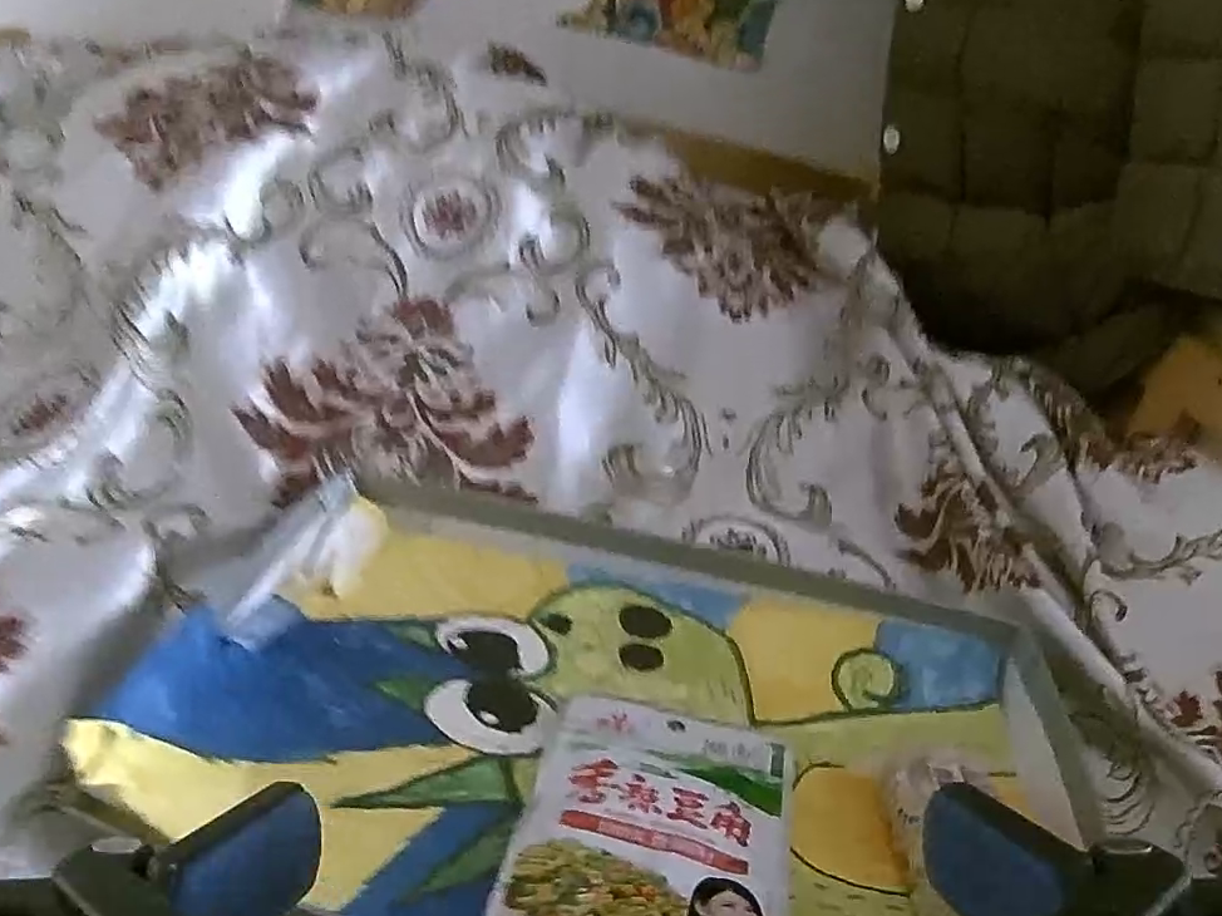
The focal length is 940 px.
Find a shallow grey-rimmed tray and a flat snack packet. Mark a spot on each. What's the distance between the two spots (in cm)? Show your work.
Shallow grey-rimmed tray: at (700, 555), depth ≈ 44.9 cm
Flat snack packet: at (656, 856), depth ≈ 30.6 cm
Gap in the image plane ≈ 10.6 cm
Depth gap = 44.9 − 30.6 = 14.3 cm
Total distance = √(gap in the image plane² + depth gap²) = √(10.6² + 14.3²) = 17.8 cm
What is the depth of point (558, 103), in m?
0.665
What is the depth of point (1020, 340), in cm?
69.8
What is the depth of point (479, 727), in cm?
35.7
